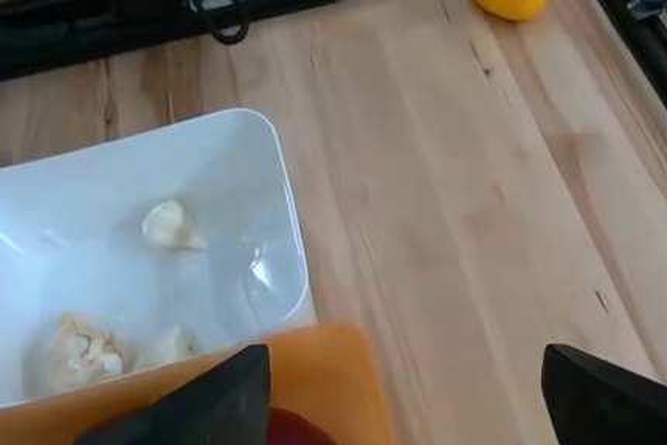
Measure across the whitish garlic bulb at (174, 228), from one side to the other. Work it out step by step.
Real size ≈ 3.1 cm
Edges: (174, 200), (174, 248)
Size in pixels = 248 - 200 = 48 px
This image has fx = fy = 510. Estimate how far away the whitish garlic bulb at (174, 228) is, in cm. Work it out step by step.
Distance = focal length · real size / size in pixels = 510 · 3.1 / 48 = 32.9 cm
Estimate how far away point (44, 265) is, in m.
0.340
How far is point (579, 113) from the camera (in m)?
0.374
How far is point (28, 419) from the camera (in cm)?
24.6
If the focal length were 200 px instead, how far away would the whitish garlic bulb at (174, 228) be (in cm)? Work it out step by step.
Distance = focal length · real size / size in pixels = 200 · 3.1 / 48 = 12.9 cm
